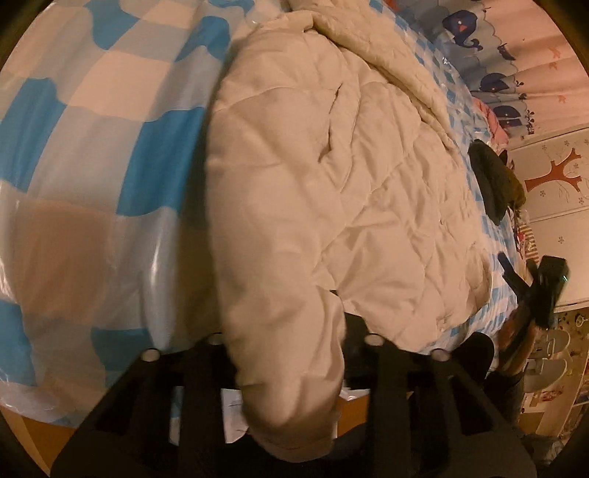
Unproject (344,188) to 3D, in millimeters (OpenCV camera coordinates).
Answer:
(39, -39, 163)

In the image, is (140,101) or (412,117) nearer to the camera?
(140,101)

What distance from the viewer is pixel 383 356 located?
0.069m

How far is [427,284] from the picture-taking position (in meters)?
0.200

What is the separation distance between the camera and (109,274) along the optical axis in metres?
0.082

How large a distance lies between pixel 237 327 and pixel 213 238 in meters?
0.038

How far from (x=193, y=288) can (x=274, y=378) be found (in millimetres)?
63

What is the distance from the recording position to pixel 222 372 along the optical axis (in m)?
0.073

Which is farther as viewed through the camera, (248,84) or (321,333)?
(248,84)

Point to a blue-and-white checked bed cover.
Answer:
[85, 121]

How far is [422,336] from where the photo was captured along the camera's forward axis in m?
0.191

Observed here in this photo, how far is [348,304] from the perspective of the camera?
151 millimetres

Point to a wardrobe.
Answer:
[552, 221]

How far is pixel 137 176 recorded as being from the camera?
9.3cm

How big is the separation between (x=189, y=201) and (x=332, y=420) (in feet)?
0.378

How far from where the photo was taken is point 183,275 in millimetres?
101

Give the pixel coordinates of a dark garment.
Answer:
(493, 184)

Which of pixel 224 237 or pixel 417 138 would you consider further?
pixel 417 138

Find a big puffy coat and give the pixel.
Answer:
(331, 191)

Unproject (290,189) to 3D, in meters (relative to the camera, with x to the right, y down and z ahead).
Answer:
(-0.001, -0.023, 0.101)

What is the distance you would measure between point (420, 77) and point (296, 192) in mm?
397
